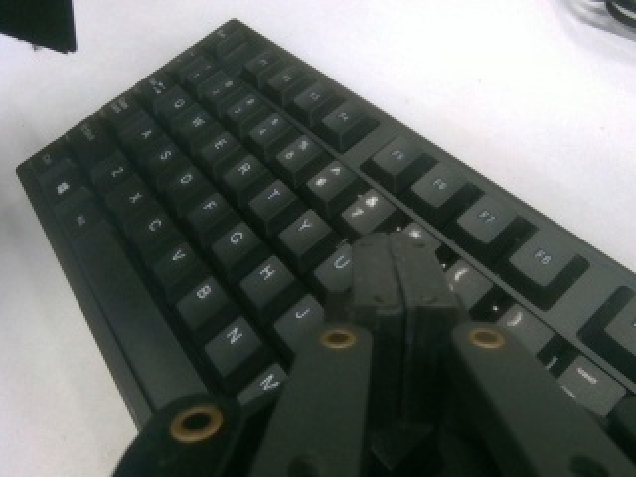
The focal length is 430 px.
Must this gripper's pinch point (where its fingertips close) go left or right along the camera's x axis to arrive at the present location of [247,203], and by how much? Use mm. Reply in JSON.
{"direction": "left", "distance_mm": 42}

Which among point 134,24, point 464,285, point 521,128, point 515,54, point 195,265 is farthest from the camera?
point 134,24

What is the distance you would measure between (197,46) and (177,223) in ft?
0.353

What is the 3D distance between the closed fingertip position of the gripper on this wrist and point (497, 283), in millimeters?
33

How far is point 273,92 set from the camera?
0.592 feet

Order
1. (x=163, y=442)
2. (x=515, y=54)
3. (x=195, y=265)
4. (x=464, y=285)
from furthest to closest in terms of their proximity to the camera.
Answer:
(x=515, y=54), (x=195, y=265), (x=464, y=285), (x=163, y=442)

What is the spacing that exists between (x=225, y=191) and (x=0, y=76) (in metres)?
0.224

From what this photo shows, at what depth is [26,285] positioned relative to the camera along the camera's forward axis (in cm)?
18.5

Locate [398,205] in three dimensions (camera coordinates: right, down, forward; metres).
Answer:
(0.026, -0.010, 0.137)

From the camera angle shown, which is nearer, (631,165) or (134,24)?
(631,165)

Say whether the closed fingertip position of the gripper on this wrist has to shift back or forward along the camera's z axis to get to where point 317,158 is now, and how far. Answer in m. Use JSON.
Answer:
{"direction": "forward", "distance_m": 0.042}

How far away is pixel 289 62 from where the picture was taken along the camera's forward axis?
18.9cm

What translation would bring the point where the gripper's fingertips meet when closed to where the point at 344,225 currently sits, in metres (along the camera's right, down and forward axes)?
(-0.008, -0.011, 0.026)

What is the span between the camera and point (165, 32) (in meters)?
0.269

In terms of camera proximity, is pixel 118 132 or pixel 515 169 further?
pixel 118 132

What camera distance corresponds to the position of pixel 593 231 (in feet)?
0.448

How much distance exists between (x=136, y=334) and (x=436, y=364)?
100mm

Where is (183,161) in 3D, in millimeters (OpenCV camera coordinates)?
(-52, -30, 173)

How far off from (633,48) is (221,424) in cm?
21.5

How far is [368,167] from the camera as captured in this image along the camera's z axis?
0.147 m

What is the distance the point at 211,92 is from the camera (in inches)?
7.42

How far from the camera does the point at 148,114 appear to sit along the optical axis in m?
0.201

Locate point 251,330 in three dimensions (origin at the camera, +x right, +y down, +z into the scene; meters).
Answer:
(-0.019, 0.027, 0.126)

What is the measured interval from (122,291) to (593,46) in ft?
0.701

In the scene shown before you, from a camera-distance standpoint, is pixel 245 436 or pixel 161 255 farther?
pixel 161 255

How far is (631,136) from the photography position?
0.152 metres

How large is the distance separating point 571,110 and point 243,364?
0.509ft
